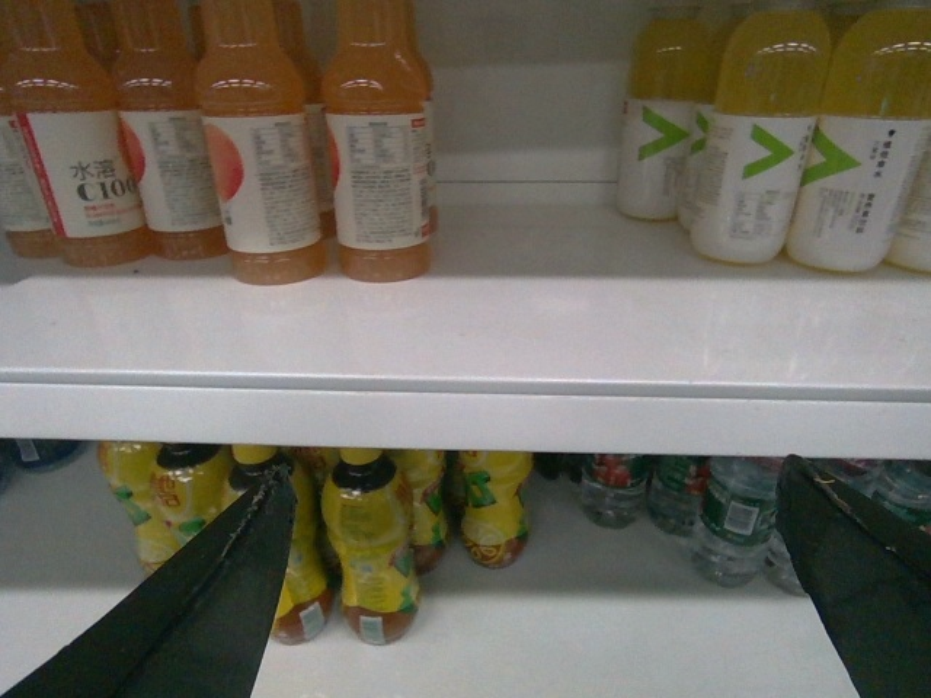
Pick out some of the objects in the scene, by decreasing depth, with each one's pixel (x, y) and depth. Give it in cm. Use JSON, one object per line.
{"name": "clear water bottle", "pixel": [611, 486], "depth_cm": 57.4}
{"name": "clear water bottle", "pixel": [678, 484], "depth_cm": 56.3}
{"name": "yellow tea bottle", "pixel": [495, 521], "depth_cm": 52.4}
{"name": "clear water bottle", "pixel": [733, 528], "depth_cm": 50.2}
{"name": "yellow tea bottle", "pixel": [306, 599], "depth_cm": 47.1}
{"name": "yellow tea bottle", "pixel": [127, 467], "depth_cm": 46.3}
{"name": "yellow juice bottle", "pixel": [669, 69], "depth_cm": 46.0}
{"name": "yellow juice bottle", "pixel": [698, 133], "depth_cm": 45.3}
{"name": "orange juice bottle", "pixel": [24, 215], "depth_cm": 43.9}
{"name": "yellow tea bottle", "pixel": [367, 505], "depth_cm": 41.1}
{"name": "orange juice bottle", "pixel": [96, 23], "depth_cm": 38.8}
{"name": "orange juice bottle", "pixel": [154, 69], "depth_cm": 38.5}
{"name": "orange juice bottle", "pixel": [64, 103], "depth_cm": 37.7}
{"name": "orange juice bottle", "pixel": [313, 118], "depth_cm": 37.2}
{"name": "yellow juice bottle", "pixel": [776, 63], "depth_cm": 36.0}
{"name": "yellow juice bottle", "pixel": [872, 137], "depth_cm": 35.6}
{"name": "orange juice bottle", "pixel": [374, 92], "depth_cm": 34.1}
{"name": "orange juice bottle", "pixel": [250, 95], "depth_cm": 33.9}

